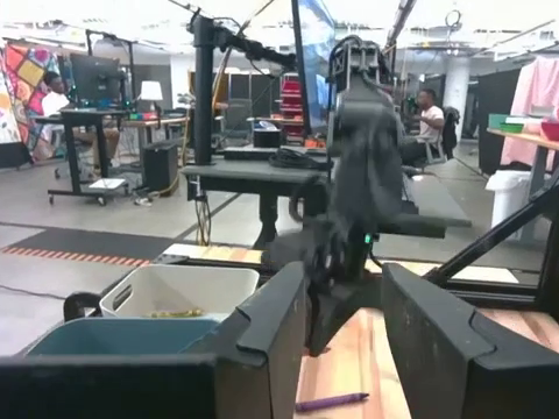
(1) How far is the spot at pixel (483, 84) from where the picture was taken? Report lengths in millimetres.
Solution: 4460 mm.
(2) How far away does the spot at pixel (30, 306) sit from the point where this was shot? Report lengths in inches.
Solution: 87.4 in.
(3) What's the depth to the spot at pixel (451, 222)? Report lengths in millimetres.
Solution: 906 mm.
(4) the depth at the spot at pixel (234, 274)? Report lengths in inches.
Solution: 23.5 in.
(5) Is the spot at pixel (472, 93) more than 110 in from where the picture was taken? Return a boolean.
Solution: True
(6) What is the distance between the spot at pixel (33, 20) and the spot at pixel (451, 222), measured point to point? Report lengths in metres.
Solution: 5.863 m.
